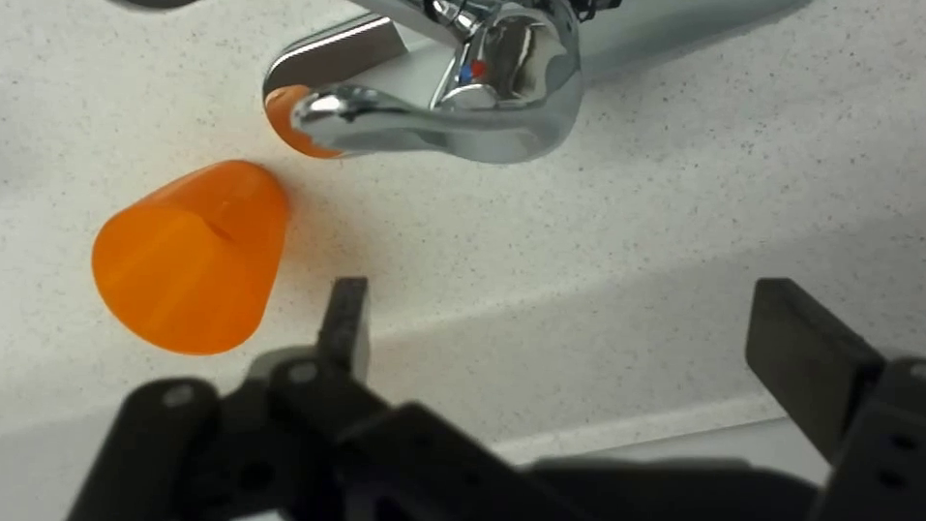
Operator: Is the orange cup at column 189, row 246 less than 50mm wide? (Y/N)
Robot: N
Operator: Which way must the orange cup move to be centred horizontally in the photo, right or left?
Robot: Right
